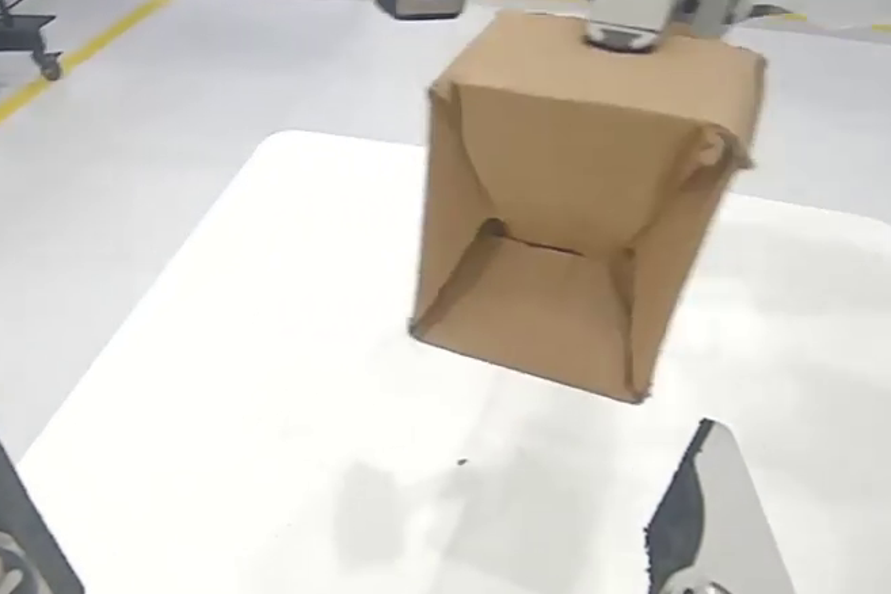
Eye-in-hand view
Seen from the camera, the brown box @ (578,175) lies at a depth of 16.6 centimetres.
Edge to edge, the brown box @ (578,175) spans 7.3 centimetres.
